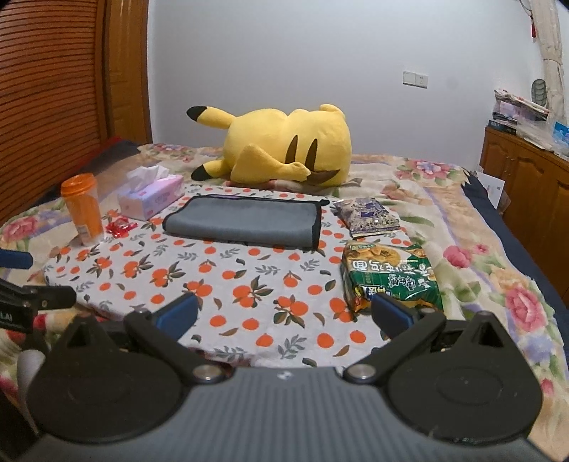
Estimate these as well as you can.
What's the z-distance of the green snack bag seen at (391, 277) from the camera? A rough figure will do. About 34 cm.
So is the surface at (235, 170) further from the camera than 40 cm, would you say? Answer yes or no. Yes.
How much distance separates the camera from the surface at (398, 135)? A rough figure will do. About 159 cm.
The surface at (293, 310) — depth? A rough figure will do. About 34 cm.
